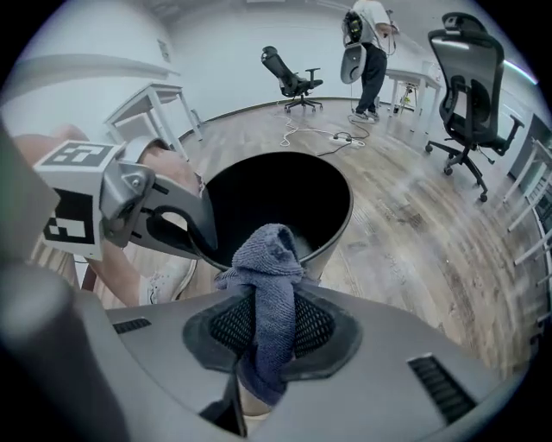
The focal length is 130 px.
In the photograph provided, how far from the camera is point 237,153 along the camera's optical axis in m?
0.922

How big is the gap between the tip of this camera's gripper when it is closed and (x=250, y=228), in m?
0.153

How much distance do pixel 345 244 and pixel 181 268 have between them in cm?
50.3

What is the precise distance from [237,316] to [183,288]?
1.345 feet

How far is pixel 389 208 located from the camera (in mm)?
404

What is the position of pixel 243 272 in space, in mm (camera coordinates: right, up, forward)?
(-23, -42, 96)

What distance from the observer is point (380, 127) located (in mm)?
1023

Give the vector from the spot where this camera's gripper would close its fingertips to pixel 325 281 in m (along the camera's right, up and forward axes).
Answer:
(0.142, -0.110, 0.198)

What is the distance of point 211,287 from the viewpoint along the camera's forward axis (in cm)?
34.0

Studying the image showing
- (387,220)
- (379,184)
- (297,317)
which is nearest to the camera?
(297,317)

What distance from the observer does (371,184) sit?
1.631ft

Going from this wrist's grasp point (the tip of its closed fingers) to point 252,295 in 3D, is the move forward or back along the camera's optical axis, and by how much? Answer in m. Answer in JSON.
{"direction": "back", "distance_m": 0.021}

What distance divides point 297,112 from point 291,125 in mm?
824

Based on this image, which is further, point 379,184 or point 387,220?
point 379,184

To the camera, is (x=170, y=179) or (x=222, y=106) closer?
(x=170, y=179)

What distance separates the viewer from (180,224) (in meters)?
0.523

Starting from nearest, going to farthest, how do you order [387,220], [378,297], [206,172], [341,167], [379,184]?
[378,297]
[387,220]
[379,184]
[341,167]
[206,172]

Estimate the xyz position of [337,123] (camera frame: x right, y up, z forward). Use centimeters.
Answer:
(69.2, 102.9, 113.4)

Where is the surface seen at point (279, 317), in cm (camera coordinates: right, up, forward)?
(0.4, -7.1, 8.1)

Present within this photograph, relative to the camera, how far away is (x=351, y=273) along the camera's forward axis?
0.304 meters

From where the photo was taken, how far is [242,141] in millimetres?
1099

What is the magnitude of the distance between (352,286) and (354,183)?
43.3 centimetres

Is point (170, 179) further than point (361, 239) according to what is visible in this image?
No

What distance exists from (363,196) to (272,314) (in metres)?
0.548

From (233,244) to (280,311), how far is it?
0.567 feet

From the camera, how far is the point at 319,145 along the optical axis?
796 mm

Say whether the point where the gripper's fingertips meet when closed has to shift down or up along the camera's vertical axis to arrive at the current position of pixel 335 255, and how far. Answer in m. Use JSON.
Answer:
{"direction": "down", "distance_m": 0.051}
